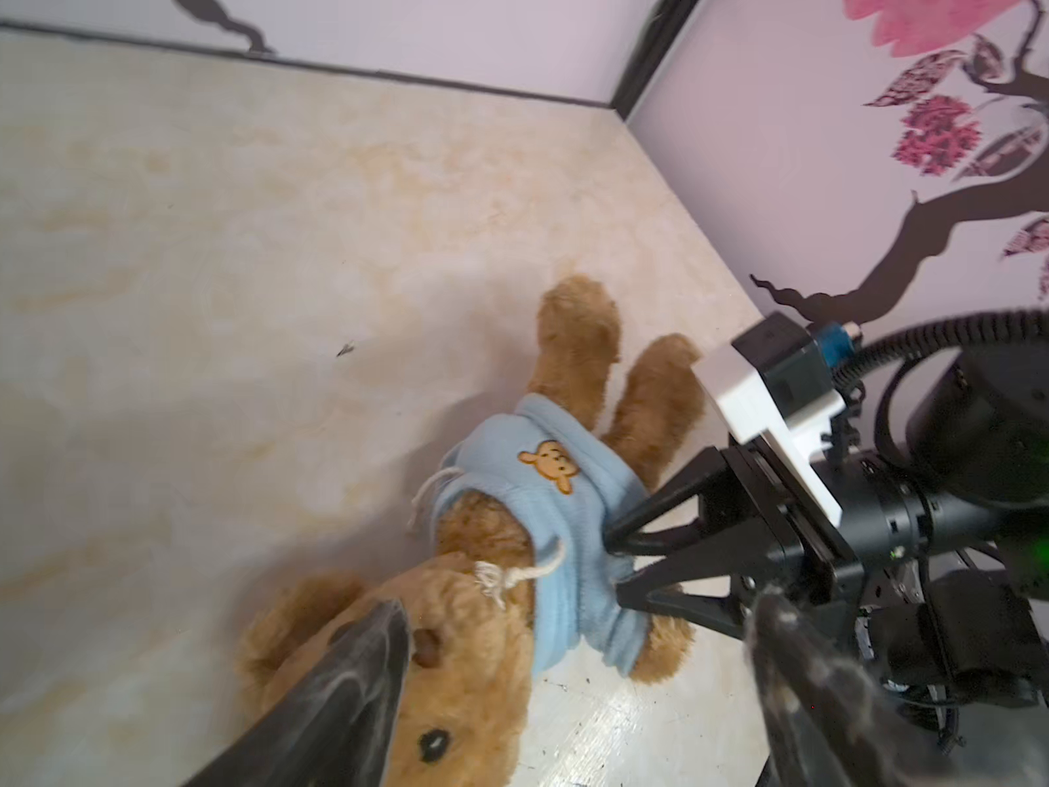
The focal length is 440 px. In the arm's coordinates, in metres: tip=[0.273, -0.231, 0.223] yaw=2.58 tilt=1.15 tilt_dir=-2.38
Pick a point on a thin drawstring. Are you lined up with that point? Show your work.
Thin drawstring: at (497, 580)
Where the gripper would land if it went straight down: (436, 669)
Gap right in the image ~ 0.023 m
Gap up in the image ~ 0.033 m
Image right, in the arm's axes = (cos(yaw), sin(yaw)) = (cos(2.58), sin(2.58)) = (-0.846, 0.533)
Image up, in the arm's axes = (-sin(yaw), cos(yaw)) = (-0.533, -0.846)
Move = gap right * image right + gap up * image up = 0.023 * (-0.846, 0.533) + 0.033 * (-0.533, -0.846) = (-0.037, -0.016) m
New position = tip + move = (0.273, -0.231) + (-0.037, -0.016) = (0.236, -0.247) m
Distance to move = sqrt((-0.037)**2 + (-0.016)**2) = 0.040 m
Lined up (within 0.02 m)? 0.040 >= 0.02, so no
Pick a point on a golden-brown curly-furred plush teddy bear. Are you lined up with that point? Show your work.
Golden-brown curly-furred plush teddy bear: at (466, 690)
Where the gripper would land if it went straight down: (436, 669)
Gap right in the image ~ 0.015 m
Gap up in the image ~ -0.006 m
Image right, in the arm's axes = (cos(yaw), sin(yaw)) = (cos(2.58), sin(2.58)) = (-0.846, 0.533)
Image up, in the arm's axes = (-sin(yaw), cos(yaw)) = (-0.533, -0.846)
Move = gap right * image right + gap up * image up = 0.015 * (-0.846, 0.533) + (-0.006) * (-0.533, -0.846) = (-0.009, 0.013) m
New position = tip + move = (0.273, -0.231) + (-0.009, 0.013) = (0.264, -0.218) m
Distance to move = sqrt((-0.009)**2 + 0.013**2) = 0.016 m
Lined up (within 0.02 m)? 0.016 < 0.02, so yes
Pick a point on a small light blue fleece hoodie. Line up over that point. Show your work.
Small light blue fleece hoodie: at (532, 457)
Where the gripper would land if it went straight down: (436, 669)
Gap right in the image ~ 0.043 m
Gap up in the image ~ 0.101 m
Image right, in the arm's axes = (cos(yaw), sin(yaw)) = (cos(2.58), sin(2.58)) = (-0.846, 0.533)
Image up, in the arm's axes = (-sin(yaw), cos(yaw)) = (-0.533, -0.846)
Move = gap right * image right + gap up * image up = 0.043 * (-0.846, 0.533) + 0.101 * (-0.533, -0.846) = (-0.090, -0.063) m
New position = tip + move = (0.273, -0.231) + (-0.090, -0.063) = (0.183, -0.294) m
Distance to move = sqrt((-0.090)**2 + (-0.063)**2) = 0.110 m
Lined up already (within 0.02 m)? 0.110 >= 0.02, so no
